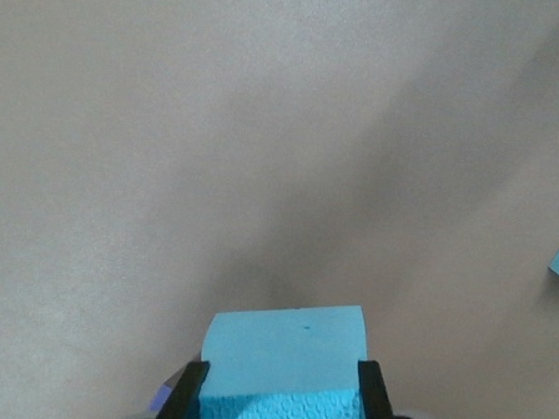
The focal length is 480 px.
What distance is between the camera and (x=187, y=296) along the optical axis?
0.329 m

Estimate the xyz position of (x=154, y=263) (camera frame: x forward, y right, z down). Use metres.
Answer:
(0.323, -0.082, 0.036)

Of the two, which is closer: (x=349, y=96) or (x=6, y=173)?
(x=349, y=96)

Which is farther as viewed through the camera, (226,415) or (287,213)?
(287,213)

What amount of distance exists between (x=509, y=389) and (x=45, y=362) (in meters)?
0.330

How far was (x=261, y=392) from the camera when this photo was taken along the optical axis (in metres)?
0.134

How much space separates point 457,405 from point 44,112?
1.110 feet

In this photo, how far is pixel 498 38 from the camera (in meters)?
0.269

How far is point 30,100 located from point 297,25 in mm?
166

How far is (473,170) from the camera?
29.1cm

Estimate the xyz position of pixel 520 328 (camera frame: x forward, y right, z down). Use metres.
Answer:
(0.319, 0.166, 0.082)

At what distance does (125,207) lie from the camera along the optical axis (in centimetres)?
31.3

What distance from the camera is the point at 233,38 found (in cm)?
28.0

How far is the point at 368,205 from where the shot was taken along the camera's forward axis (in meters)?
0.302

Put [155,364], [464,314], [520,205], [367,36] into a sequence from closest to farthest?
[367,36], [520,205], [464,314], [155,364]

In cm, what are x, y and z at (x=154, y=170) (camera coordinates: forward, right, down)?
(30.5, -7.7, -2.4)

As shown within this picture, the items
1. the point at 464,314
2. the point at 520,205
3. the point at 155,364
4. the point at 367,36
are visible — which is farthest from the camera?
the point at 155,364

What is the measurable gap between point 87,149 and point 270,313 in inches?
7.24

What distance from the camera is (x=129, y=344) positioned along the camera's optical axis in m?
0.342

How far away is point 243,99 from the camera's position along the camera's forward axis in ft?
0.947

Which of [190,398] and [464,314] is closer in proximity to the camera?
[190,398]

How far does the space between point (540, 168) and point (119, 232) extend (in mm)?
270

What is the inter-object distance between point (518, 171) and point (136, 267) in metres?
0.252
